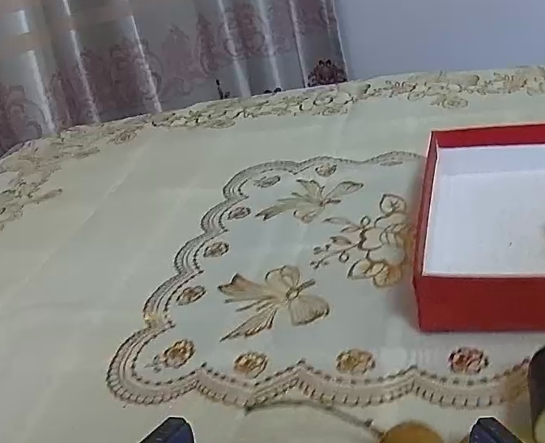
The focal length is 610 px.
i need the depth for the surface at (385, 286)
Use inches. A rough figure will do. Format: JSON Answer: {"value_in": 13}
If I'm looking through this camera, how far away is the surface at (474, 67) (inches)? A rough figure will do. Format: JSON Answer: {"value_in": 50}
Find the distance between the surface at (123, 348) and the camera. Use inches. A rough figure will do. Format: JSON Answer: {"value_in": 13}
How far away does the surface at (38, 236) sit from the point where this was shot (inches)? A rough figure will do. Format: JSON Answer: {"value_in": 20}
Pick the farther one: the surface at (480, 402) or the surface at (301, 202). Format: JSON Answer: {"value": "surface at (301, 202)"}
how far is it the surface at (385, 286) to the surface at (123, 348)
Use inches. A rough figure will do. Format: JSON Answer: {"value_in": 6}
